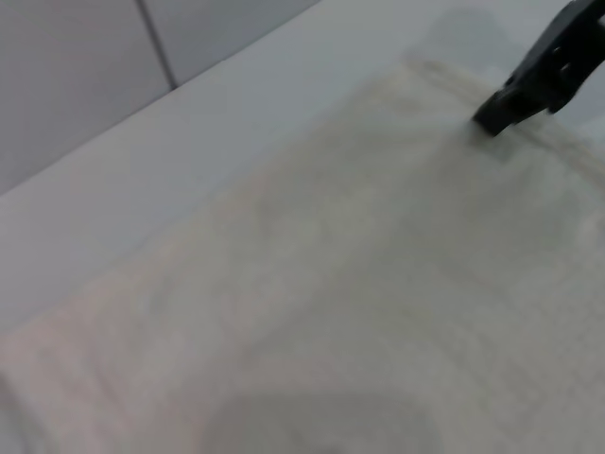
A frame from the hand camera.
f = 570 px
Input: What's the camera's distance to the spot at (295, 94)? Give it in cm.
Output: 42.9 centimeters
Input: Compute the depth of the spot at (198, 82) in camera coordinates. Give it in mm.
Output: 448 millimeters
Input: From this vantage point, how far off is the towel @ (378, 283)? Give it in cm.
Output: 32.5 centimeters
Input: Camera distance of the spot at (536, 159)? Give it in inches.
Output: 14.3 inches
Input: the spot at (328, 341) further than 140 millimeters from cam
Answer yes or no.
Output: yes
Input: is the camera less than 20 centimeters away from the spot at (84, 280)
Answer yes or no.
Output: no
